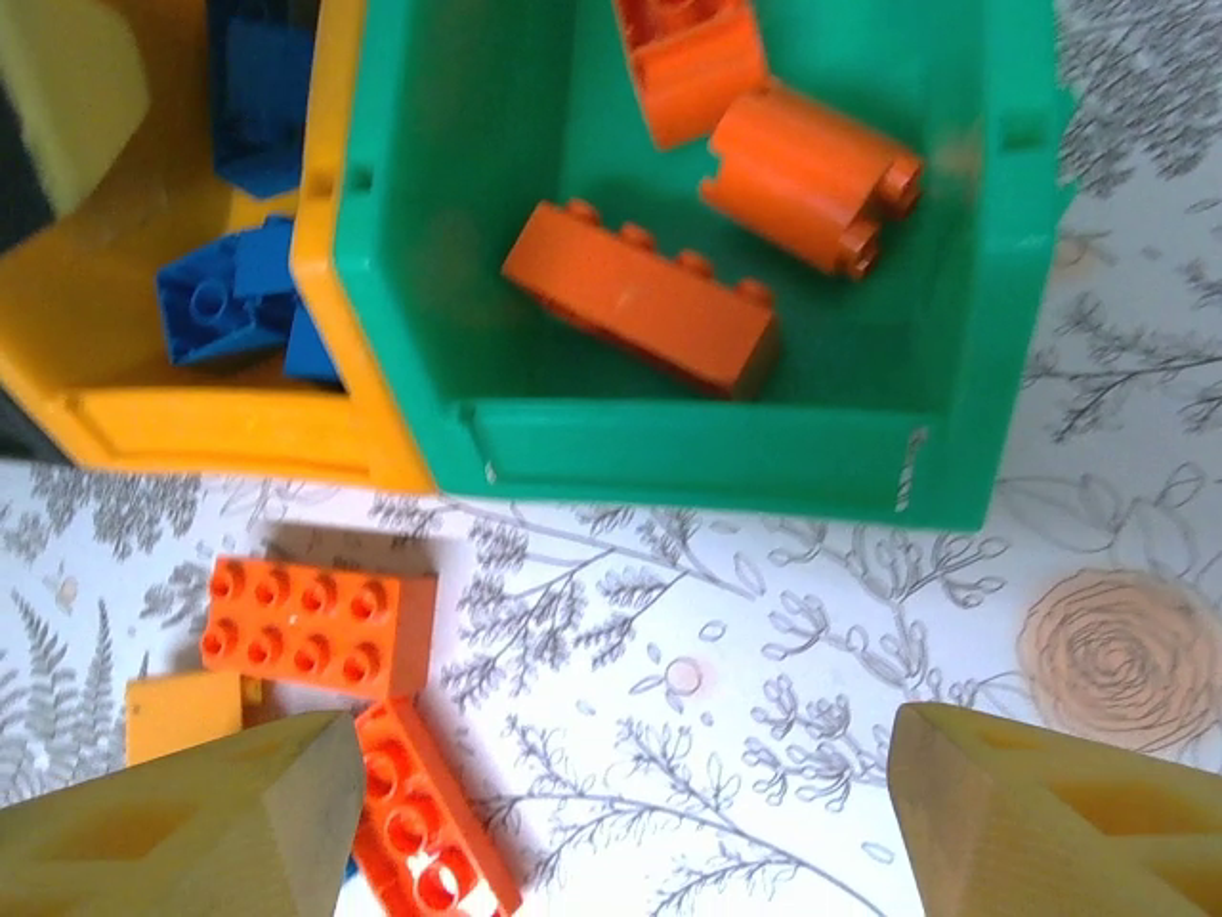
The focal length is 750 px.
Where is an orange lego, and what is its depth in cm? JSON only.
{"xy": [663, 306], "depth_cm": 16.5}
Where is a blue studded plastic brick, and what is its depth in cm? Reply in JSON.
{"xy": [260, 56], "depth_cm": 22.6}
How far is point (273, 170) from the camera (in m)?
0.227
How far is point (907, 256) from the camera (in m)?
0.180
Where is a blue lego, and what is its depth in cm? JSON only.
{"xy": [210, 323], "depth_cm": 21.9}
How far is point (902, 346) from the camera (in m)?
0.178
